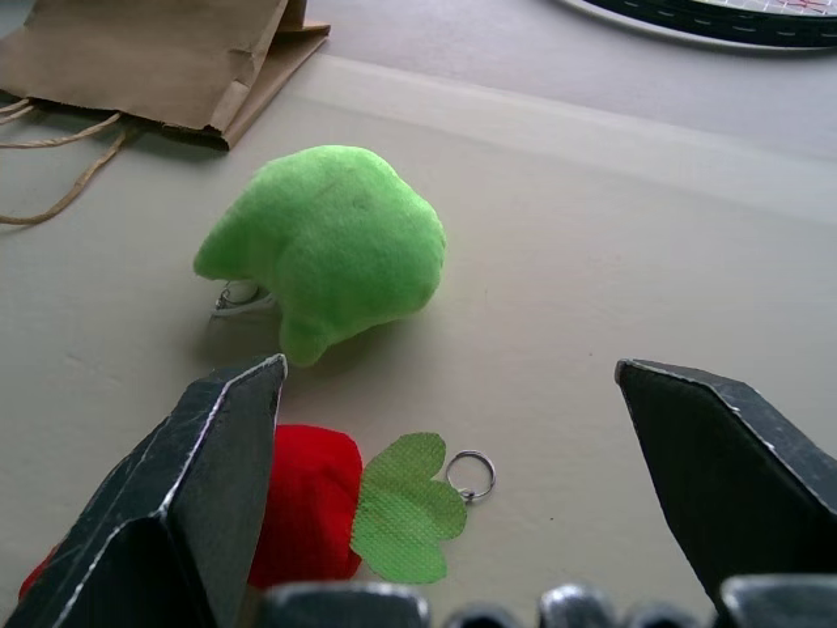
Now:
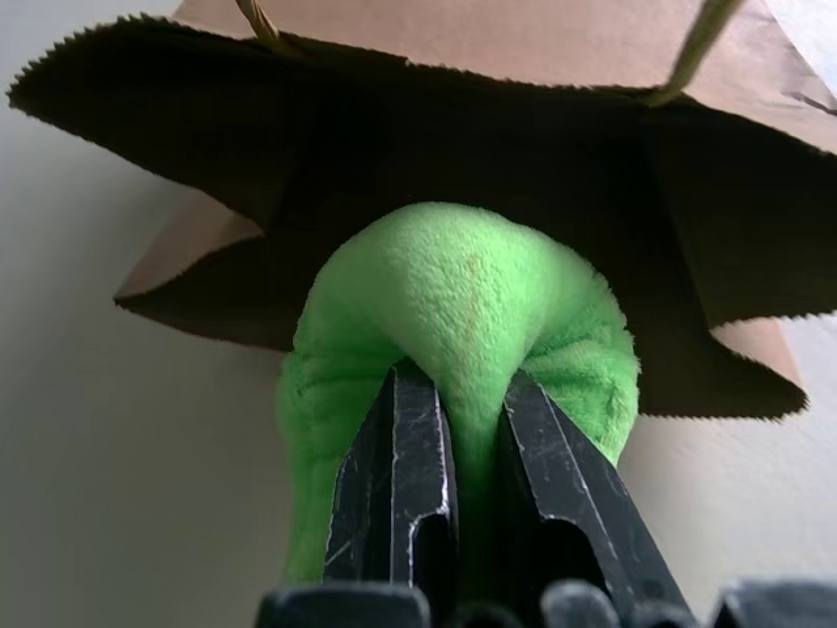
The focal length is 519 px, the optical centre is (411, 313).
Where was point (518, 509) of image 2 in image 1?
on the gripper
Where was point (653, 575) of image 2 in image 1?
on the gripper
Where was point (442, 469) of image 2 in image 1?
on the gripper
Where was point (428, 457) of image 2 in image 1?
on the gripper
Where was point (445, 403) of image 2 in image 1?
on the gripper
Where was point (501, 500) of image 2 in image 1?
on the gripper
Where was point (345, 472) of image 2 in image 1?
on the gripper
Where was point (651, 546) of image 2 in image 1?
on the gripper
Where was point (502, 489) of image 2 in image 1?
on the gripper
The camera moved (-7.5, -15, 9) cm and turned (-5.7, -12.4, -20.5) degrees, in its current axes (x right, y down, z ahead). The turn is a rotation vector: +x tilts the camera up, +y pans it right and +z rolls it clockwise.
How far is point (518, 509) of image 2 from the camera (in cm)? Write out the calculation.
Match in image 1: it moves with the camera, so can't triangulate
Depth ≈ 6.3 cm
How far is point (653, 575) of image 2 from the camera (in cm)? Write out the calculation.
Match in image 1: it moves with the camera, so can't triangulate
Depth ≈ 5.6 cm
